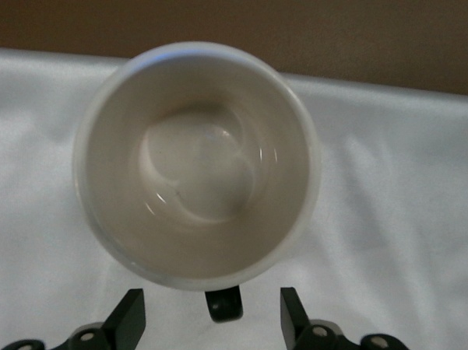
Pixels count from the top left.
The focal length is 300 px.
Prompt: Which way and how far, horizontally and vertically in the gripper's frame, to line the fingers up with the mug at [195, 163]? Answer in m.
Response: It's 0.013 m to the left and 0.071 m up in the gripper's frame.

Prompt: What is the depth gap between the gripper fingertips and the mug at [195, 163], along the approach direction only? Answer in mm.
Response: Around 41 mm to go.

